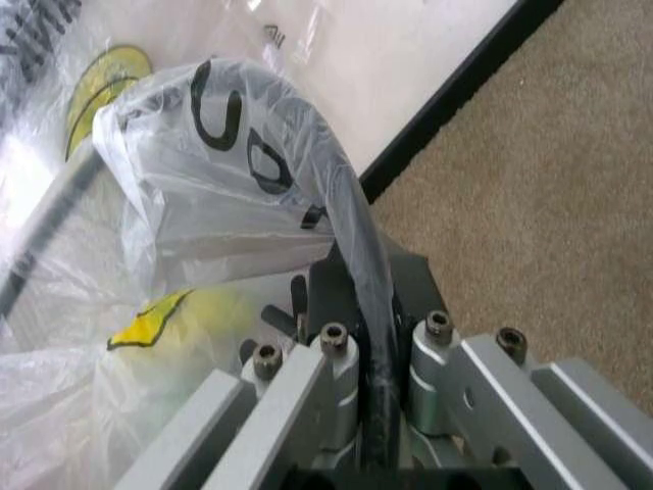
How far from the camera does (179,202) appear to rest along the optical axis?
0.519 ft

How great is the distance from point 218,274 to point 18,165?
1.044 feet

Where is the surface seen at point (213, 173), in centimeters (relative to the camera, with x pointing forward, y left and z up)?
(14.8, 4.9, 2.5)

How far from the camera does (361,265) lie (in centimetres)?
10.1

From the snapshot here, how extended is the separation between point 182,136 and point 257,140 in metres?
0.040

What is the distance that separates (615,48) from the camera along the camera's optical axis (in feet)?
1.341

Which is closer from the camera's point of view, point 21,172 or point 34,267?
point 34,267

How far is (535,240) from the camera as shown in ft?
1.314

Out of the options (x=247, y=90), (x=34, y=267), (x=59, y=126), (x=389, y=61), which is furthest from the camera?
(x=389, y=61)

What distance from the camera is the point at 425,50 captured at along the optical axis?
459 mm

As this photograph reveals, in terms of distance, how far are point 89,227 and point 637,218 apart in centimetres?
48.6

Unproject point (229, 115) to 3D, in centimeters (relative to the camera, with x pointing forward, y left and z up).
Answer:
(13.2, 3.8, 4.0)

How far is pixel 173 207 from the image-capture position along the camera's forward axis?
16.0 cm

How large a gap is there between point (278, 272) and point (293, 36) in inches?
12.26

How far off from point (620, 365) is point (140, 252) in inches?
16.52

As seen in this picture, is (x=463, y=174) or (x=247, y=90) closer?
(x=247, y=90)

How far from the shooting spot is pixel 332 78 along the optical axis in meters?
0.438

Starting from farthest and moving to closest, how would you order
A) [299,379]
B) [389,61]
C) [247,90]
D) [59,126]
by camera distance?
[389,61] → [59,126] → [247,90] → [299,379]

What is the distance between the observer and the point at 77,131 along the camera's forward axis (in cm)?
33.6

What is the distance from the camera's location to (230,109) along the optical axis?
0.430 ft

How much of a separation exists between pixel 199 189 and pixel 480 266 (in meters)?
0.385

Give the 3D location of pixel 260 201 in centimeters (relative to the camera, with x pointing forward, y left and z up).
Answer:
(14.4, 2.7, 1.5)
